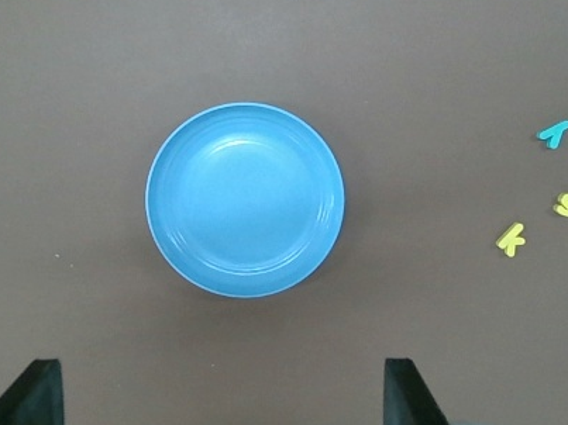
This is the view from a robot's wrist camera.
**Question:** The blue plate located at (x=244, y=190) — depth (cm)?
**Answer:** 55.9 cm

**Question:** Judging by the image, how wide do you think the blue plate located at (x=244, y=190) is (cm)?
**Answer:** 19.6 cm

